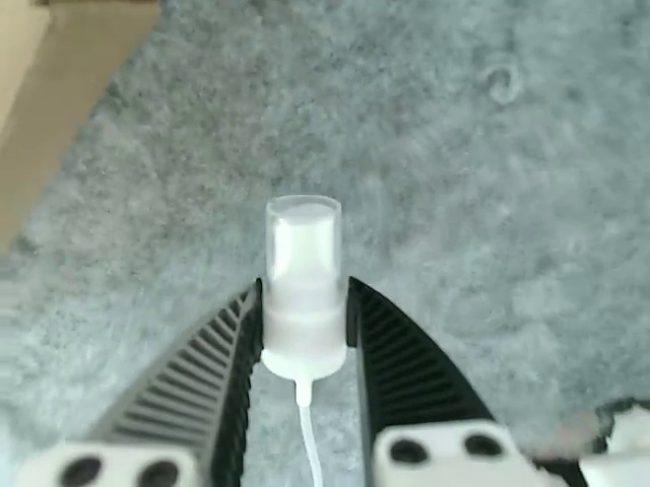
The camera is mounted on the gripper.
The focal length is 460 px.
Prompt: How far is pixel (354, 397) from where the picture was taken?
Response: About 171 mm from the camera.

Prompt: How far away does pixel (138, 259) sit from the point where this was shot?
Response: I'd say 148 mm.

Prompt: What distance separates pixel (188, 435) from pixel (113, 348)?
Response: About 98 mm, straight-line.

Prompt: Camera distance of pixel (212, 357)?
Response: It's roughly 99 mm from the lens.

